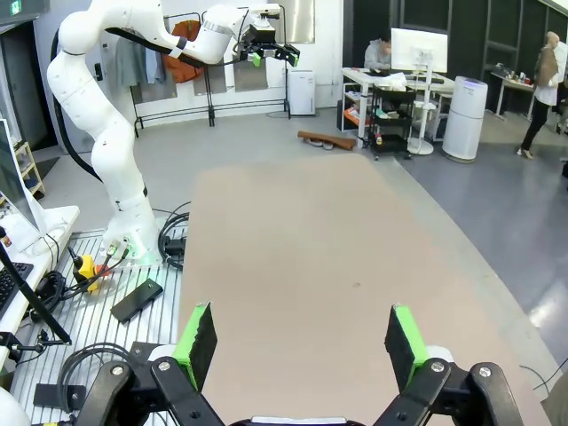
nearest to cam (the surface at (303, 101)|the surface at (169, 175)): the surface at (169, 175)
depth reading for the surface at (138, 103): 378 cm
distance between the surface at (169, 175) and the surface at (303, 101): 202 cm
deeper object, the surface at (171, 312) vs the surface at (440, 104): the surface at (440, 104)
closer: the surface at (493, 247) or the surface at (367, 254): the surface at (367, 254)
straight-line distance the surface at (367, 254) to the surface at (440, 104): 316 cm
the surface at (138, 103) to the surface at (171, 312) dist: 388 cm
